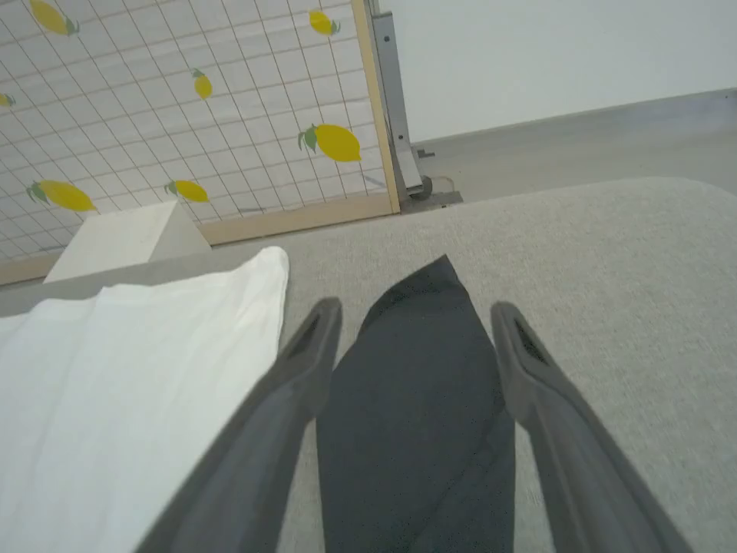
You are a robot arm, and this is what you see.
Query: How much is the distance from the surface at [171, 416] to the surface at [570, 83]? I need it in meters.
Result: 1.016m
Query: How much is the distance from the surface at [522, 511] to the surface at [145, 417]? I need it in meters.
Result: 0.221m
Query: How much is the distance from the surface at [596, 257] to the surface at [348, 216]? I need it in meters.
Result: 0.688m
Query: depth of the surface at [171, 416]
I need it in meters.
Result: 0.237m
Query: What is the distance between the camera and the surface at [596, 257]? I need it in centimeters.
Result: 26.4cm
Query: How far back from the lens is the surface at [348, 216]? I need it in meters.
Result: 0.905m
